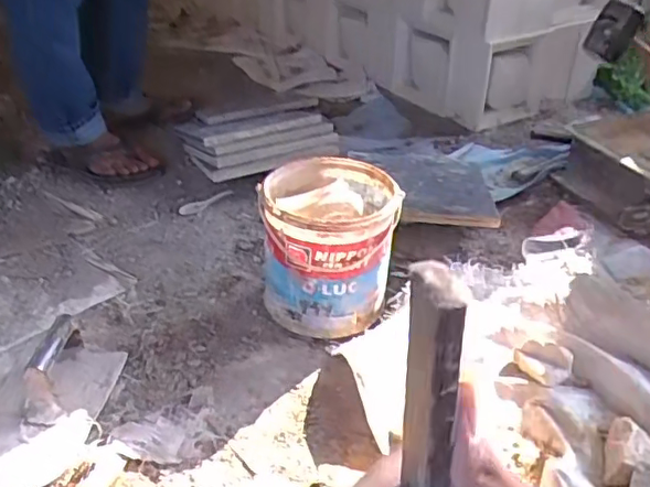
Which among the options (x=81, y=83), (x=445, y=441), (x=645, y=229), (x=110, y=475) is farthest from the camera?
(x=81, y=83)

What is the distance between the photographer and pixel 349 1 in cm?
151.8

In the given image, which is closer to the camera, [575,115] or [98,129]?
[98,129]

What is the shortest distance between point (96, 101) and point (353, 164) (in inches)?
24.07

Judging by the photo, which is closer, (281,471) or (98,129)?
(281,471)

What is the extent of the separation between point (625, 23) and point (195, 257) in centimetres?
83.6

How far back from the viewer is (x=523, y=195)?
3.989 ft

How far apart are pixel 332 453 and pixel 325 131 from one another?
0.681 meters

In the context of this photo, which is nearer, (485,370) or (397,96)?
(485,370)

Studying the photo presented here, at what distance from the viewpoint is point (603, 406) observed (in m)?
0.795

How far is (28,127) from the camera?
4.028 ft

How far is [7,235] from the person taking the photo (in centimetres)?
110.5

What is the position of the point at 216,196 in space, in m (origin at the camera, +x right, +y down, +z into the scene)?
(-0.197, -0.086, 1.163)

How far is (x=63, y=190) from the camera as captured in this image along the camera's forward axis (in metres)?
1.211

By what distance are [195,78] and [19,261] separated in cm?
74.3

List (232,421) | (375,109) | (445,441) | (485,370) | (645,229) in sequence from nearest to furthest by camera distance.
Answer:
(445,441) → (232,421) → (485,370) → (645,229) → (375,109)

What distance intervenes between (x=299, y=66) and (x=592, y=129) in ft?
2.717

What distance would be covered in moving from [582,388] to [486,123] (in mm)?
759

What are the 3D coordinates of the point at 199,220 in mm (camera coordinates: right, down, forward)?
(-221, -40, 1118)

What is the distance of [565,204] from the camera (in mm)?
1159

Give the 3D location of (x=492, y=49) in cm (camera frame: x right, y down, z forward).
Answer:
(35.0, -40.7, 133.0)

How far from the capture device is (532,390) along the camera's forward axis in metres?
0.797

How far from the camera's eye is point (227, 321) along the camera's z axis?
0.911 metres
